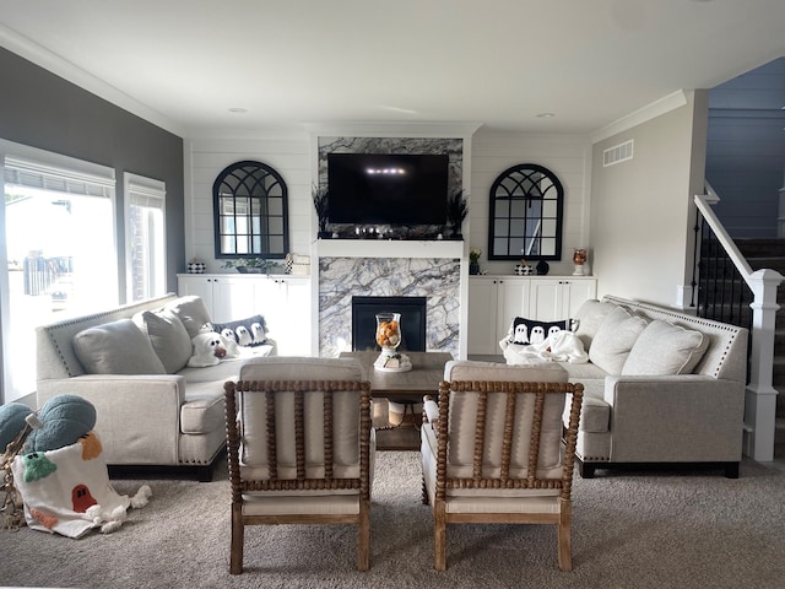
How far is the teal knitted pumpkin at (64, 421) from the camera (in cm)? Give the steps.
Edge pixels: (26, 438), (96, 423)
Physical span ≈ 34.6 cm
Span in the image = sqrt((96 - 26)^2 + (438 - 423)^2) = 72 px
Focal length ≈ 590 px
Depth = focal length * physical span / span in the image = 590 * 34.6 / 72 = 283.5 cm
